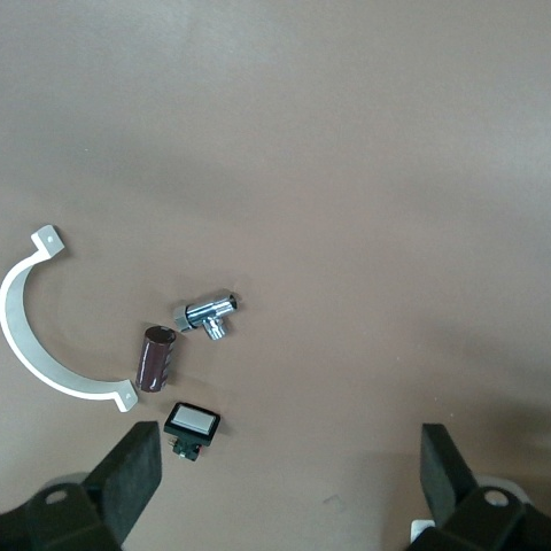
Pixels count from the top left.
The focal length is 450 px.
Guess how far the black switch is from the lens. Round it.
approximately 45 cm

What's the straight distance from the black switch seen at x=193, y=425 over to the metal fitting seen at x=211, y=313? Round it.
approximately 13 cm

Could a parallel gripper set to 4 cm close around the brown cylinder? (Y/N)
Y

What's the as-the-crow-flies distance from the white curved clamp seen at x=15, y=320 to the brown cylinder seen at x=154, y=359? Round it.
approximately 15 cm

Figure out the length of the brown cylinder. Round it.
approximately 7 cm

